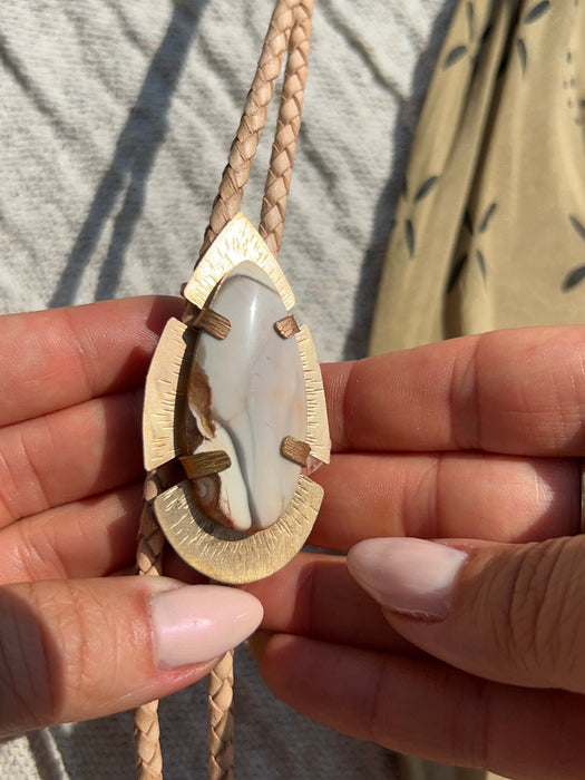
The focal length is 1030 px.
distance from camera to the brass setting at pixel column 173, row 445:
0.17 meters.
pixel column 311, row 411 vs pixel column 512, row 38 nearer:
Pixel column 311, row 411.
3D dist pixel column 311, row 411 to the brass setting at pixel column 173, row 445:
0.03 meters.
distance pixel column 179, row 203 to the white and brown stone at pixel column 247, row 403:
0.08 meters.
the white and brown stone at pixel column 247, row 403 observed depth:
0.17 meters.
pixel column 455, row 110 camera range:
0.24 meters.
camera-to-pixel column 179, row 203 distance:
0.24 meters.
